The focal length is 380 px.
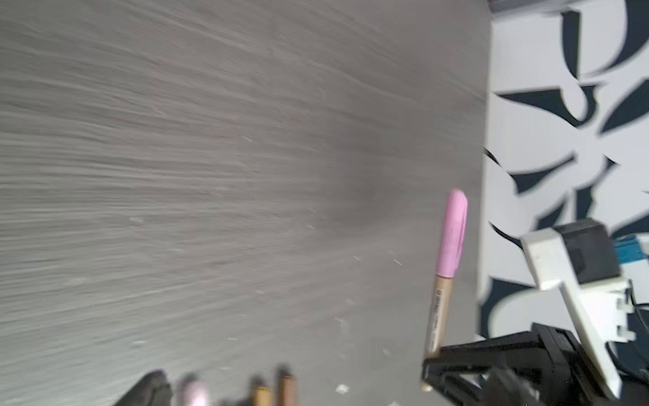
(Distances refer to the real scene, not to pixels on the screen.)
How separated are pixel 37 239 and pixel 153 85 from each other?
102mm

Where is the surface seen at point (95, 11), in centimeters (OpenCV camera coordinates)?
(-12.7, -10.0, 20.2)

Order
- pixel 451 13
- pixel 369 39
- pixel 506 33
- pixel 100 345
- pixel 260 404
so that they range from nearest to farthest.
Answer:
pixel 100 345
pixel 260 404
pixel 369 39
pixel 451 13
pixel 506 33

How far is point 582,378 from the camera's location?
0.756 feet

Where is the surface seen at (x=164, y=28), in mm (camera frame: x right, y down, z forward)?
(-101, -104, 230)

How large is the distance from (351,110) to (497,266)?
496mm

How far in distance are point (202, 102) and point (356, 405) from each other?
332 mm

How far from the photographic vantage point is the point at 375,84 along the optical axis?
40.5cm

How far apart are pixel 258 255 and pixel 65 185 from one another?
0.141 meters

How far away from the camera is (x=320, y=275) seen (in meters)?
0.356

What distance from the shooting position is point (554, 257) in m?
0.230

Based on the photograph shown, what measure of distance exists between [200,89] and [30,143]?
0.102 meters

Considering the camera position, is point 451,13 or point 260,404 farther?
point 451,13

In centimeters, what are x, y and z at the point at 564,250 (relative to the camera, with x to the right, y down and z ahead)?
(14.5, 2.6, 22.9)

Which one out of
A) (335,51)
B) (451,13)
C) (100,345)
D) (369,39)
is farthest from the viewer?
(451,13)

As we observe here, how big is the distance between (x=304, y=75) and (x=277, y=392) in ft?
0.835

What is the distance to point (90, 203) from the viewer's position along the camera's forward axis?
0.683 feet

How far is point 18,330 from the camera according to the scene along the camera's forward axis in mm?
190

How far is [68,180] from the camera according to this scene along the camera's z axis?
0.654 ft

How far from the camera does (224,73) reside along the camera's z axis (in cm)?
26.5

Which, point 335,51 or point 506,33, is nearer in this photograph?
point 335,51

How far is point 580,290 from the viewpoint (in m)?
0.225

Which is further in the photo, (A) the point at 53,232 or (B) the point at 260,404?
(B) the point at 260,404
